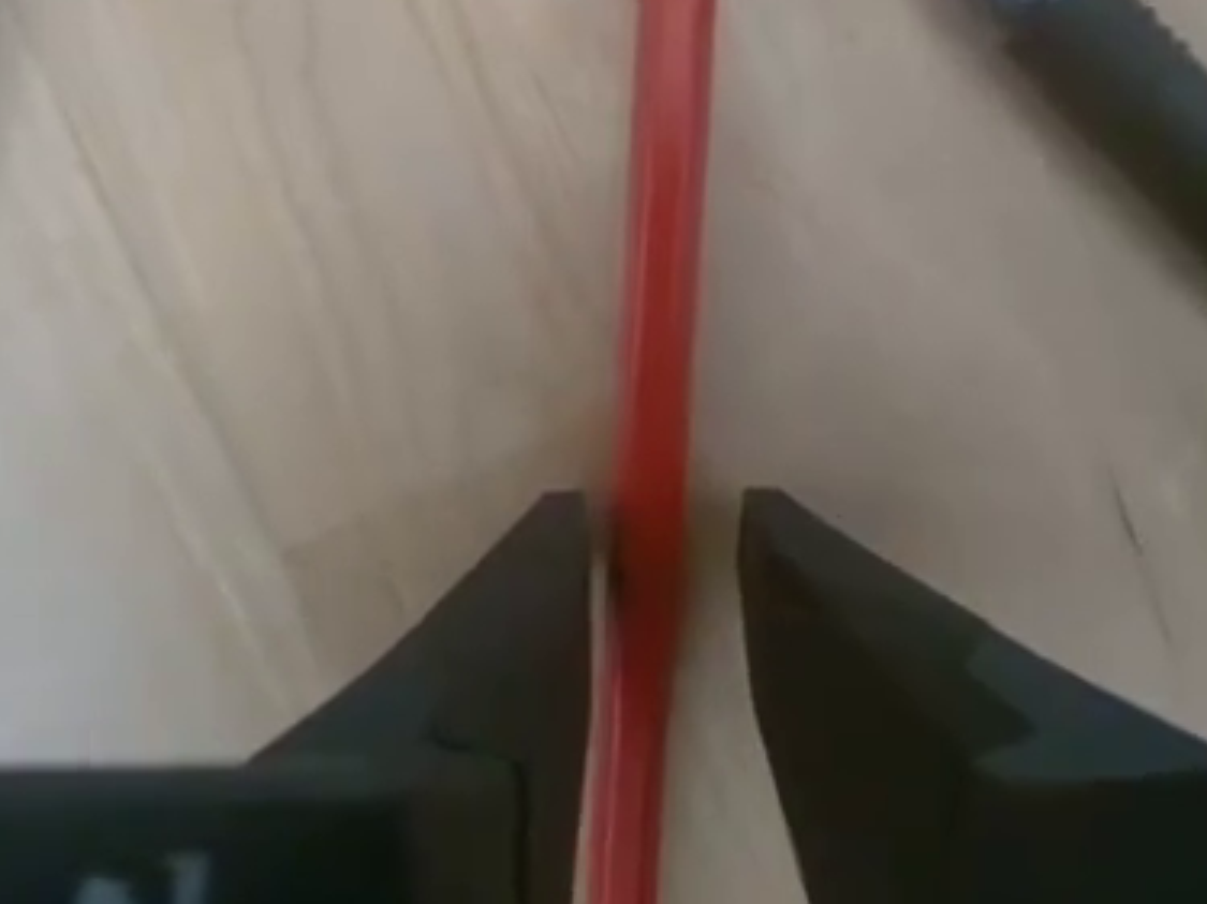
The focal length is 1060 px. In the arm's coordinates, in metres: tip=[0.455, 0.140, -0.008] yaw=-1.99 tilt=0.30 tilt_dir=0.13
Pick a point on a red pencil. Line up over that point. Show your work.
Red pencil: at (654, 442)
Where the gripper would land: (680, 548)
Gap right in the image: about -0.003 m
Gap up in the image: about 0.012 m
Image right, in the arm's axes = (cos(yaw), sin(yaw)) = (cos(-1.99), sin(-1.99)) = (-0.407, -0.913)
Image up, in the arm's axes = (-sin(yaw), cos(yaw)) = (0.913, -0.407)
Move = gap right * image right + gap up * image up = -0.003 * (-0.407, -0.913) + 0.012 * (0.913, -0.407) = (0.012, -0.002) m
Target = tip + move = (0.455, 0.140) + (0.012, -0.002) = (0.467, 0.138) m
Distance to move = sqrt(0.012^2 + (-0.002)^2) = 0.012 m
Lined up to begin with (within 0.02 m)? 0.012 < 0.02, so yes
